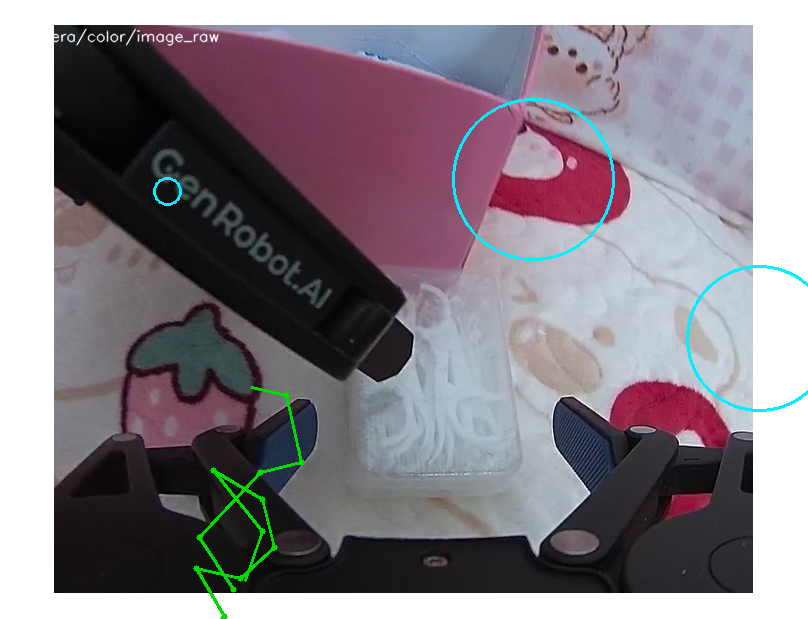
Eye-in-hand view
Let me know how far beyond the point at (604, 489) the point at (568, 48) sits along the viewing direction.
21.9 cm
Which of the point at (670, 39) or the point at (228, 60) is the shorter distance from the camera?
the point at (228, 60)
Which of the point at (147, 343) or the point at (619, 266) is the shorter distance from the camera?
the point at (147, 343)
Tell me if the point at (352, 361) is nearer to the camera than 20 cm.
yes
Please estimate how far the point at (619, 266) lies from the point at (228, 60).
22.9 cm
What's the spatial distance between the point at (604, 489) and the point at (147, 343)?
18.4 cm
